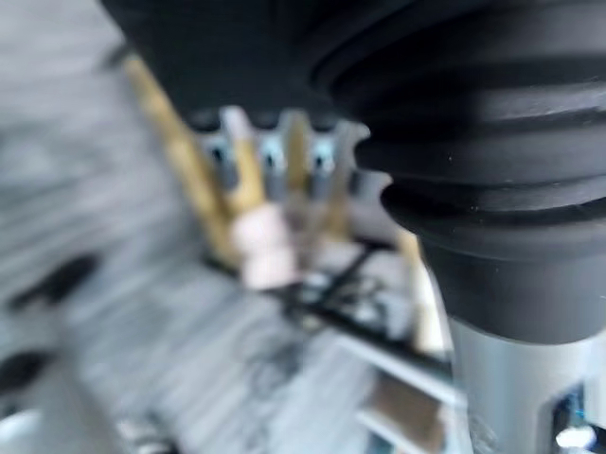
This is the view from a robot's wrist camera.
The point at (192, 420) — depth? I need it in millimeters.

about 982 millimeters

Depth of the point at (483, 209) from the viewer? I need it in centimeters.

about 6.9 centimeters

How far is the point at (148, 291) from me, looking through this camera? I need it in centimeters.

about 76.0 centimeters

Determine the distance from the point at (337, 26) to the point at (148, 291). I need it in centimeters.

about 83.2 centimeters

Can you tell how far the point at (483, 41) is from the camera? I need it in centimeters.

about 5.0 centimeters

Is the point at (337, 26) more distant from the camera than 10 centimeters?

no

